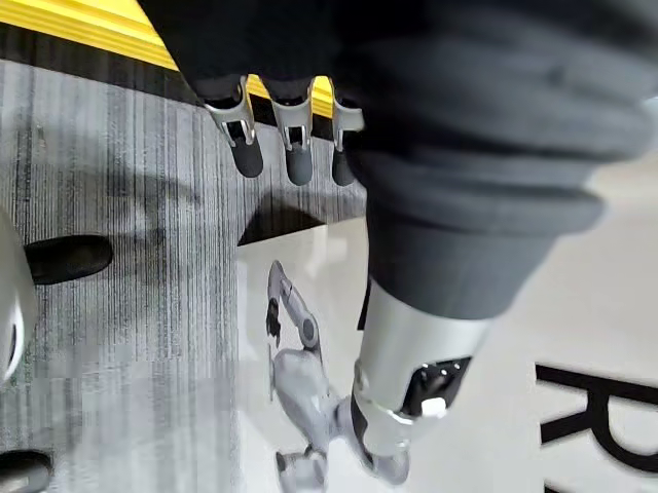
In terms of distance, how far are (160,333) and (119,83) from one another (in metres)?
0.466

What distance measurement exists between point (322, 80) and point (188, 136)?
0.365 m

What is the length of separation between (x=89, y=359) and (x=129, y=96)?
0.477 meters

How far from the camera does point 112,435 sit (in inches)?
20.84

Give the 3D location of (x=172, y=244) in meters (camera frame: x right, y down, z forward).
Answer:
(-0.320, -0.019, 0.592)

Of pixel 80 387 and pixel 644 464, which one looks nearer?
pixel 644 464

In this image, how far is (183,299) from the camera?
0.599 metres

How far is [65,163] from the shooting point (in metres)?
0.511

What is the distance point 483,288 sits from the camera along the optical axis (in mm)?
53

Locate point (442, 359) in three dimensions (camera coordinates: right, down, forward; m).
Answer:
(0.021, 0.021, 0.062)

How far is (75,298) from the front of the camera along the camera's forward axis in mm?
514

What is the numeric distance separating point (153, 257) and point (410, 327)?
0.628 m

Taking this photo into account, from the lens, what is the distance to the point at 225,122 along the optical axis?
0.107m

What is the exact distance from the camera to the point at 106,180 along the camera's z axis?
0.543 metres

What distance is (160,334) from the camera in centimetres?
57.7

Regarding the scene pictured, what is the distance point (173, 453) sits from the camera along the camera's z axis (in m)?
0.574

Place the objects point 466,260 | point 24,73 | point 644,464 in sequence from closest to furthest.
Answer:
point 466,260 → point 644,464 → point 24,73

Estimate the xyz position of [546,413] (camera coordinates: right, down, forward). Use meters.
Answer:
(0.102, 0.078, 0.152)

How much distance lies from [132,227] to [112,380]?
0.270 meters

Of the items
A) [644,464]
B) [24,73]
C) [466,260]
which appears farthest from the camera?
[24,73]

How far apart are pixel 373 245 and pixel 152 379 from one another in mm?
658

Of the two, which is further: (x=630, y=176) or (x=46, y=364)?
(x=46, y=364)

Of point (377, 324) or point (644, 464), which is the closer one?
point (377, 324)
